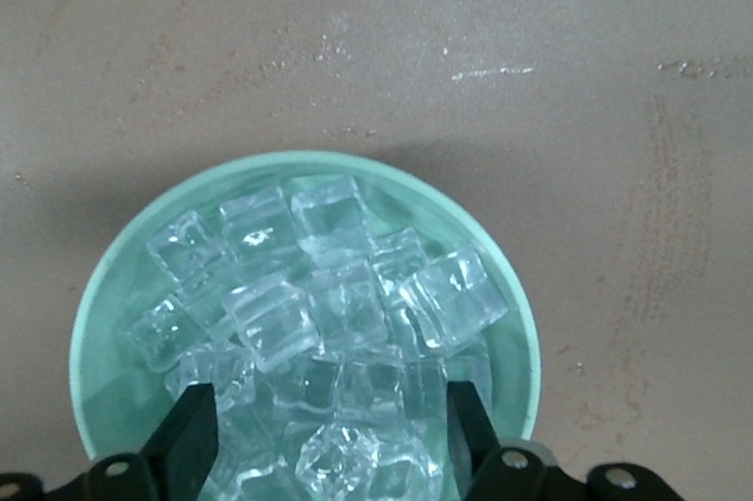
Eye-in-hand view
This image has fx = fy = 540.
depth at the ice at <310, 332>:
168 millimeters
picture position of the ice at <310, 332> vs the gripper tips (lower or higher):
higher
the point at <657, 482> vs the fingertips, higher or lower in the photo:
lower
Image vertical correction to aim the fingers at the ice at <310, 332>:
up
